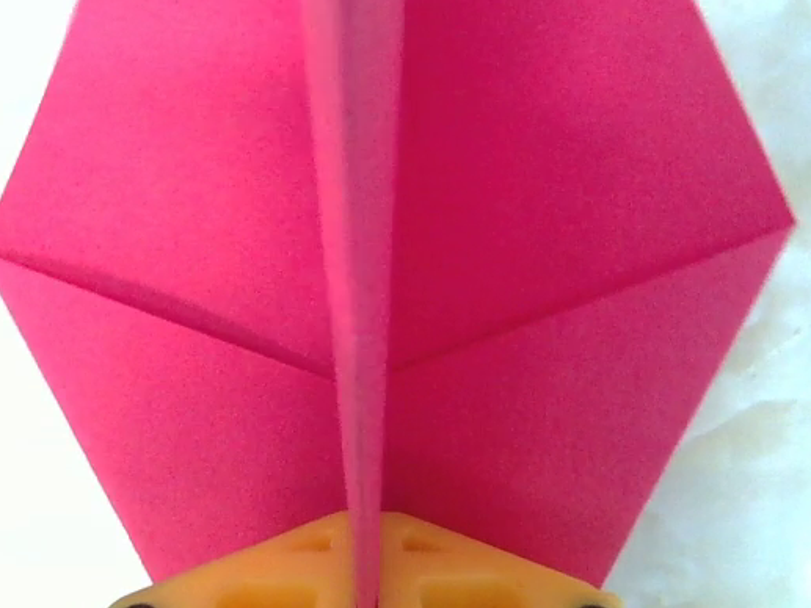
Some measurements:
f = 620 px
I need to move sideways to line up with the paper plane at (524, 240), and the move is 0.019 m to the right.
Seen from the hand camera, aiming at the paper plane at (524, 240) calls for a shift up.
